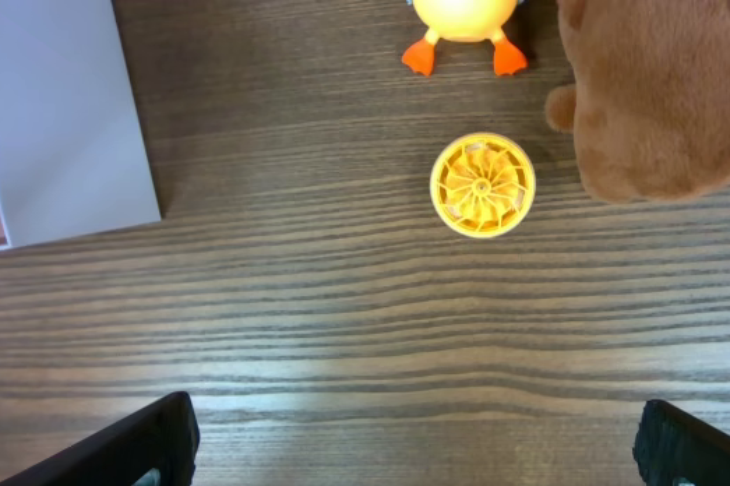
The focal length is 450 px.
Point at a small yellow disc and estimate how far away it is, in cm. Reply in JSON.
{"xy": [482, 173], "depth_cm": 22.1}
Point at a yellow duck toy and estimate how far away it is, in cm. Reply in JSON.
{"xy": [461, 20], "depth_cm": 19.8}
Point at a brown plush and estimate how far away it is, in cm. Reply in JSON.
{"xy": [694, 106], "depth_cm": 15.7}
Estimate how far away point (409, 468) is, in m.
0.28
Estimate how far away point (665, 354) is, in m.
0.25
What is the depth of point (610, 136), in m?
0.18
